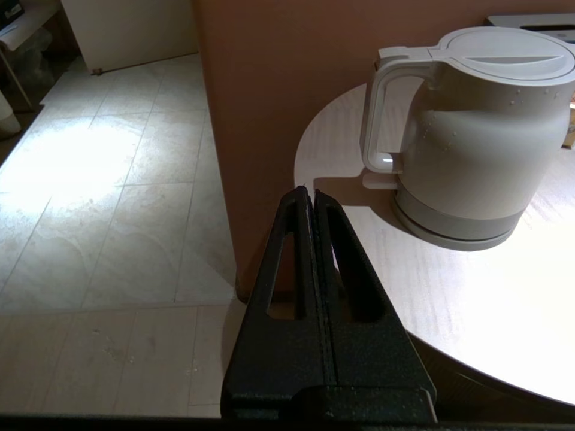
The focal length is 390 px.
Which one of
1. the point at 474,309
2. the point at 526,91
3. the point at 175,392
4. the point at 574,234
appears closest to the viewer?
the point at 526,91

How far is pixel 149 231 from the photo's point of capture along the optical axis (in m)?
1.349

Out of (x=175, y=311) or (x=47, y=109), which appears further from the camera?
(x=47, y=109)

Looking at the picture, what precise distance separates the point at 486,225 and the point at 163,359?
3.027 feet

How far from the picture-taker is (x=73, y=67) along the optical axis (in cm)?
220.1

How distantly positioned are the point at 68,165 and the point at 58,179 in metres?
0.090

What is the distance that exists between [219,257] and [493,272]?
3.192 feet

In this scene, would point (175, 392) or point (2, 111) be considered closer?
point (175, 392)

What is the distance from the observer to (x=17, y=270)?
1.238 m

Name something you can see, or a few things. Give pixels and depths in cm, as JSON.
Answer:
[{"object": "white kettle", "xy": [480, 128], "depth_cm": 33.7}]

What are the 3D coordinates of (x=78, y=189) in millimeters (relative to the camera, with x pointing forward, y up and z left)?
(1501, 102, 824)

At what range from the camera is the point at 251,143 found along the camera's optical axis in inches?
33.32

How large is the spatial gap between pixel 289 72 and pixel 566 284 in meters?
0.547

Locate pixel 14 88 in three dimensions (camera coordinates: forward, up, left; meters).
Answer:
(1.956, 0.657, 1.411)

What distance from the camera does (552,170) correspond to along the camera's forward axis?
0.534 meters

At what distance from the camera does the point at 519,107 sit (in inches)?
12.56

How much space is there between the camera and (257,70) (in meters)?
0.726

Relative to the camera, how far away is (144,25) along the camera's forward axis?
2.285 meters
